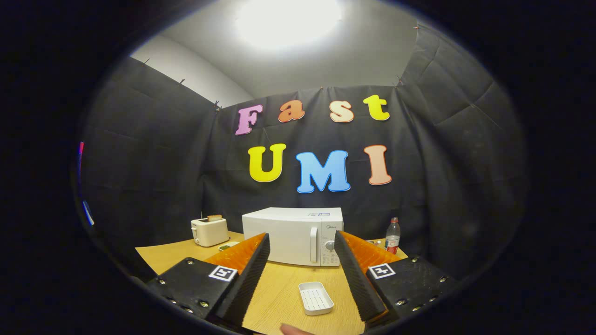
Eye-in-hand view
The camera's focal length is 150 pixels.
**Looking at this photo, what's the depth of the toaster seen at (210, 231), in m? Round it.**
Approximately 0.64m.

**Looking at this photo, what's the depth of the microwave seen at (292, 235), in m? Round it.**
Approximately 0.50m.

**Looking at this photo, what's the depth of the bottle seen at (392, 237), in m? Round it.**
Approximately 0.45m.

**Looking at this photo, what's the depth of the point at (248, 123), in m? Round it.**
Approximately 1.21m.

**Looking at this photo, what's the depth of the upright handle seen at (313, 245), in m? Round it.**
Approximately 0.47m.

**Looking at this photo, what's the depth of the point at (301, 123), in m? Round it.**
Approximately 1.09m.

